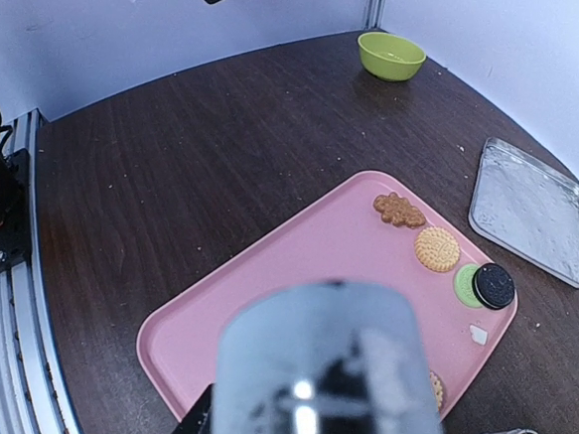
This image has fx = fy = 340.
1. Does the point at (169, 95) lie farther from the camera than the point at (119, 416)?
[A] Yes [B] No
[A] Yes
2. Camera-to-point at (169, 119) range?
[A] 22.6 centimeters [B] 42.2 centimeters
[B] 42.2 centimeters
3. distance the point at (506, 170) and the point at (119, 416)
[A] 93.8 centimeters [B] 28.8 centimeters [C] 52.0 centimeters
[C] 52.0 centimeters
